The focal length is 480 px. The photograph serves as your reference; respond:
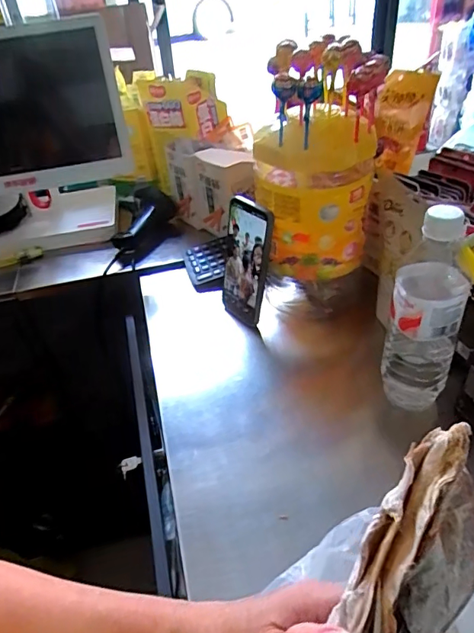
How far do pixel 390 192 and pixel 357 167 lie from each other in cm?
6.2

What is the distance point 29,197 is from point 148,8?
1.22 metres

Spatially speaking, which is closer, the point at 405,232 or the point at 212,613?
the point at 212,613

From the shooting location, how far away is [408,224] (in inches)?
21.93

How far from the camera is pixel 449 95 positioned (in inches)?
89.99

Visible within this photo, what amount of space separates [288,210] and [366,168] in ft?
0.33

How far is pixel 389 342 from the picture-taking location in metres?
0.54

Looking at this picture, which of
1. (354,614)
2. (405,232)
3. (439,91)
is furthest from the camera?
(439,91)

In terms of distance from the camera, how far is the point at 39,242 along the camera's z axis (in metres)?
0.81

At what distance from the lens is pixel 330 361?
0.74 metres

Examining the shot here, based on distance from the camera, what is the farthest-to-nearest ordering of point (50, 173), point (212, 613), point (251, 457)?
point (50, 173) > point (251, 457) > point (212, 613)

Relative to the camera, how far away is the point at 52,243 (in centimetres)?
81.4

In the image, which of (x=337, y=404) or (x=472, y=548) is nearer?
(x=472, y=548)

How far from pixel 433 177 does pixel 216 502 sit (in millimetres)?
519

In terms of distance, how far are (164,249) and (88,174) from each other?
0.533ft

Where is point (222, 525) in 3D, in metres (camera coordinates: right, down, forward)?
(-0.013, 0.190, 0.440)

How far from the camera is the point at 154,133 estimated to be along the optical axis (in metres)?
0.85

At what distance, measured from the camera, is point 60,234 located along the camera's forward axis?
821mm

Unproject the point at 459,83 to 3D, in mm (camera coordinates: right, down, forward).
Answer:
(1026, -1072, 2228)

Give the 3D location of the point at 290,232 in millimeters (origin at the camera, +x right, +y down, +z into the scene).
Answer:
(64, -99, 576)

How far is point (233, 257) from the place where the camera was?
63.7 cm

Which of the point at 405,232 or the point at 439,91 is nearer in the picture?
the point at 405,232

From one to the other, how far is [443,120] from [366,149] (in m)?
2.19
